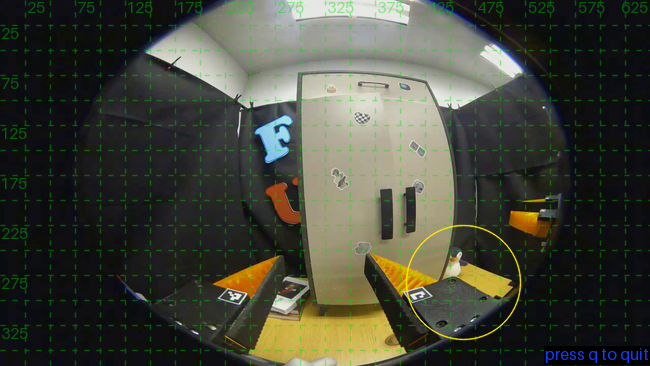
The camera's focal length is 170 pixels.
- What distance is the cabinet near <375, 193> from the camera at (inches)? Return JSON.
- {"result_in": 16.3}
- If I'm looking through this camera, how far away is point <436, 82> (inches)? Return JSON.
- {"result_in": 50.0}
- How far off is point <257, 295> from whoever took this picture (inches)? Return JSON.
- {"result_in": 2.8}
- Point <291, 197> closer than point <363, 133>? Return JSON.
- {"result": false}
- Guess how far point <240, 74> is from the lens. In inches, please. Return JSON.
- {"result_in": 51.0}
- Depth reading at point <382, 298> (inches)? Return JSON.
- {"result_in": 3.3}
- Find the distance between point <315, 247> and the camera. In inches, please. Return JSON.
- {"result_in": 16.6}
